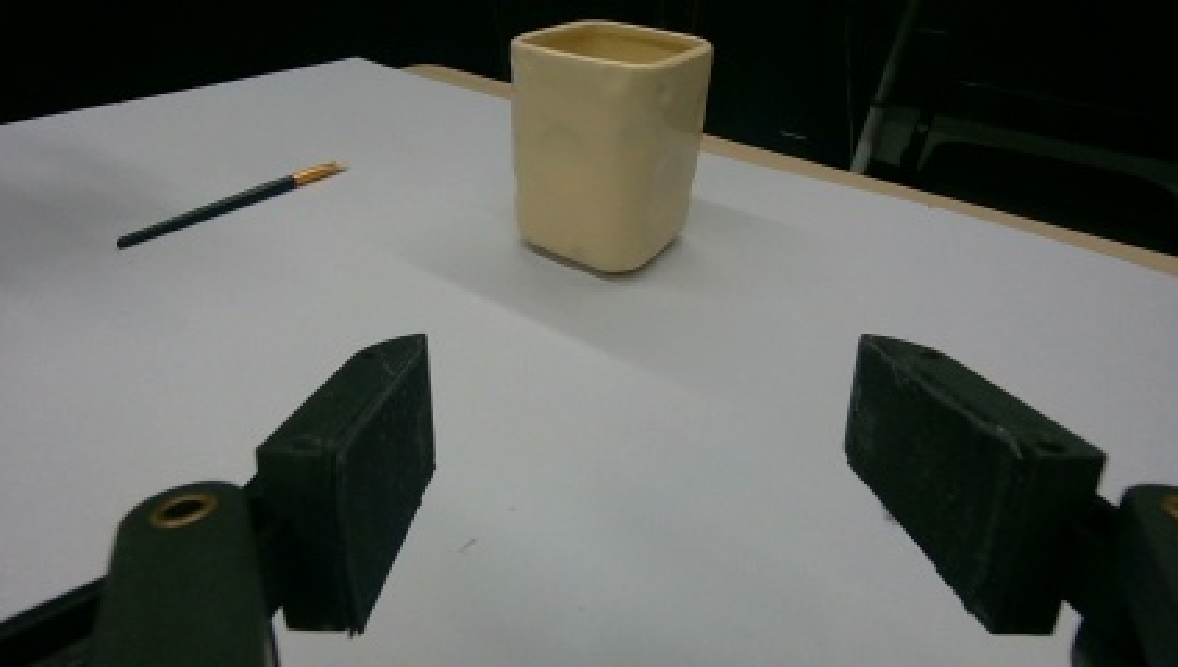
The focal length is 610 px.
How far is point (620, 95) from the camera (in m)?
0.265
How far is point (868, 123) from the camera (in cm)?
153.2
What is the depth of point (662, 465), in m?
0.226
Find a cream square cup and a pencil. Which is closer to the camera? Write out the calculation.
Cream square cup: at (612, 79), depth ≈ 26.2 cm
Pencil: at (326, 170), depth ≈ 41.8 cm
Depths: 26.2 < 41.8
Closer to the camera: cream square cup
